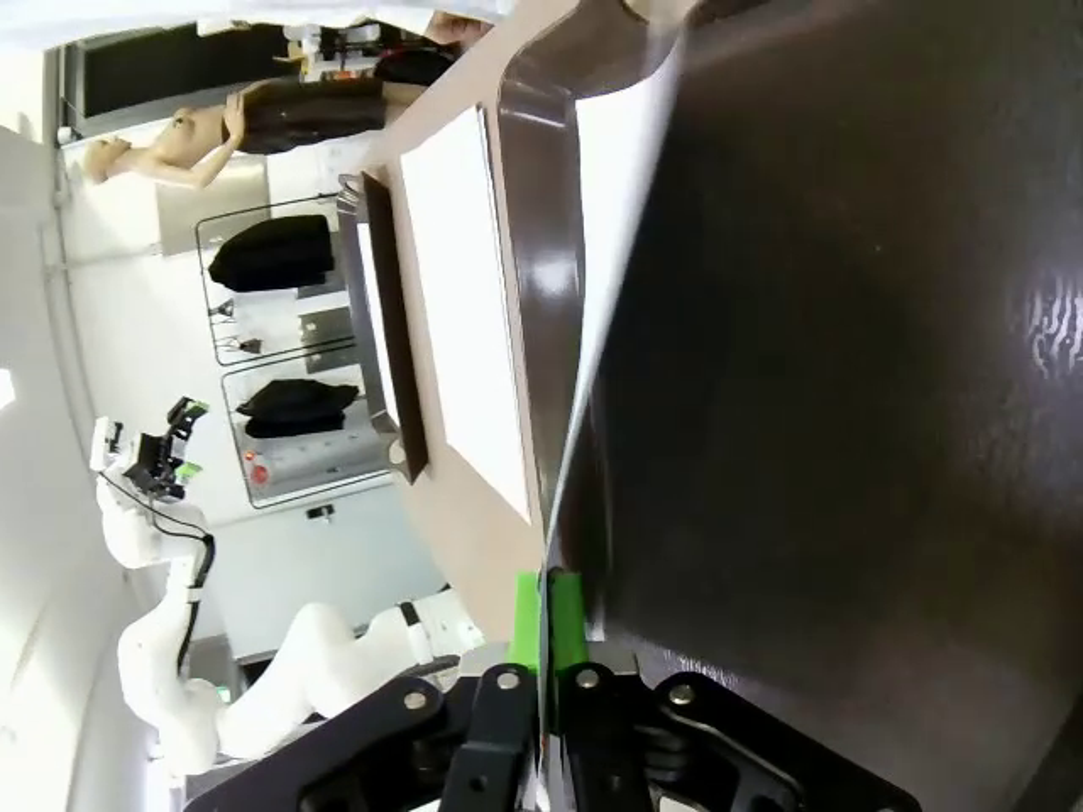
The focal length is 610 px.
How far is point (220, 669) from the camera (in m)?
4.130
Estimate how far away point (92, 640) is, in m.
2.683
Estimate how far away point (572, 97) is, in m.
0.240
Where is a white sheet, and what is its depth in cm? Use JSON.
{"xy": [445, 173], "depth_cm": 44.0}
